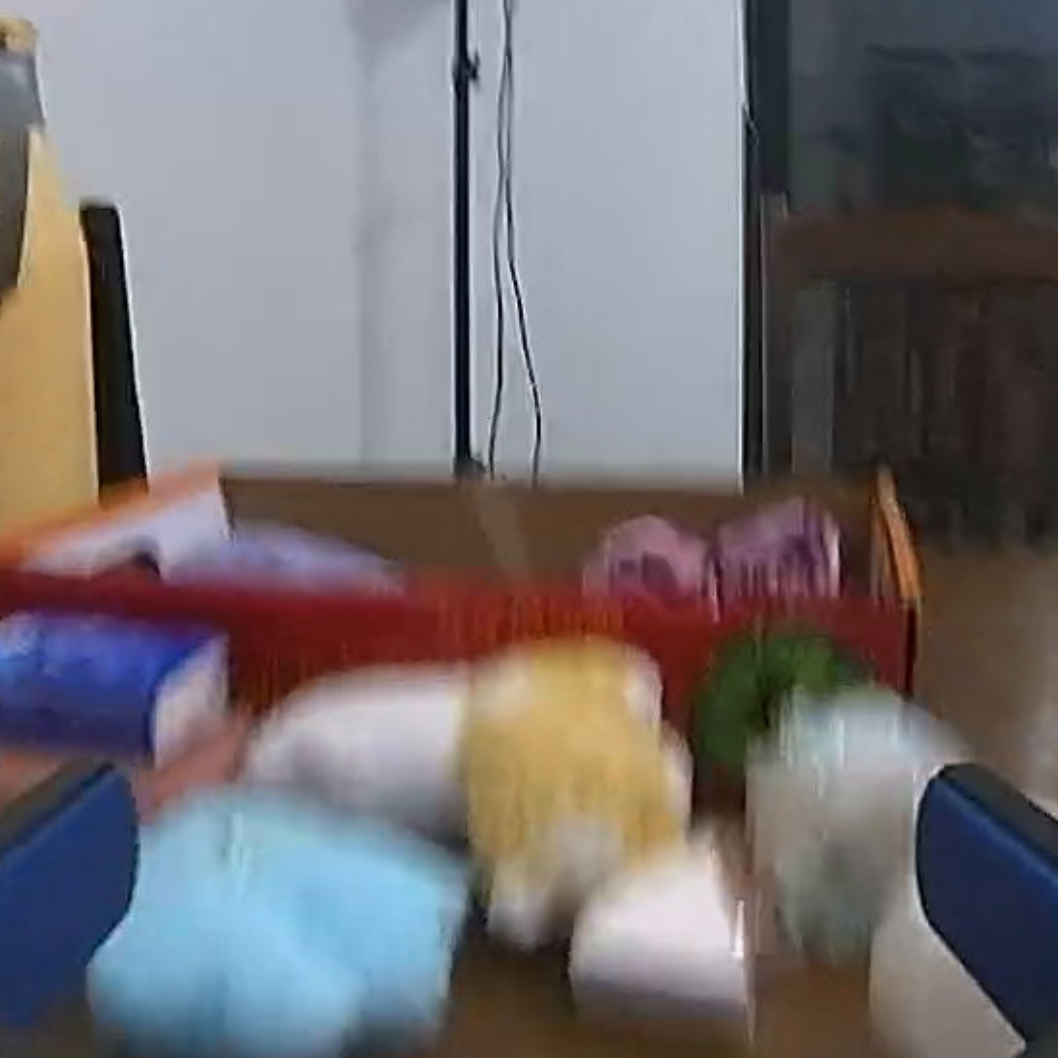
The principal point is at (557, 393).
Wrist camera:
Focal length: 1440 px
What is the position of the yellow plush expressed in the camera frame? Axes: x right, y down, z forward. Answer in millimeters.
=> [11, 81, 337]
